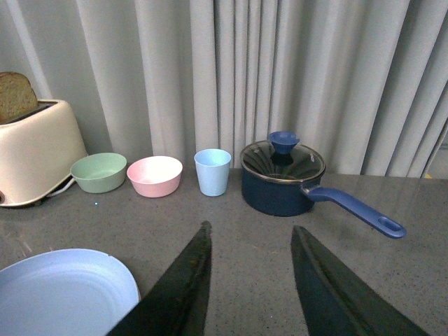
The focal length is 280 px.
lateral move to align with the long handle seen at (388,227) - right by 20.9 cm
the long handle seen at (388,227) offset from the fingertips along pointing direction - 20.7 cm
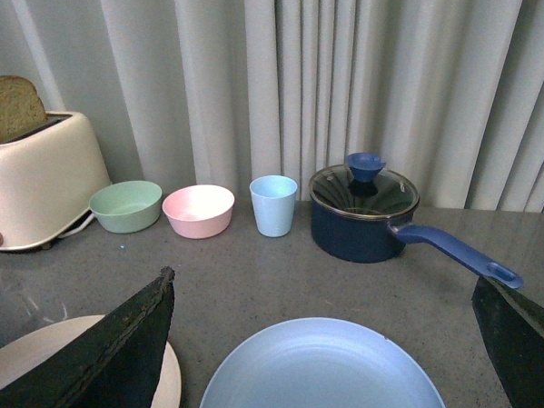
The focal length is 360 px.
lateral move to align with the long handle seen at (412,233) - right by 14.9 cm
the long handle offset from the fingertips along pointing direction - 31.1 cm
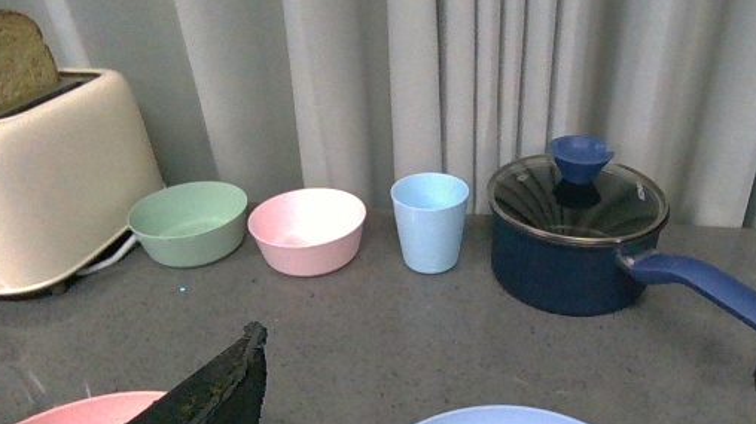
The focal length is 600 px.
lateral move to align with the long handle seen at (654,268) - right by 14.7 cm
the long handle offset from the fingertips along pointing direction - 31.4 cm
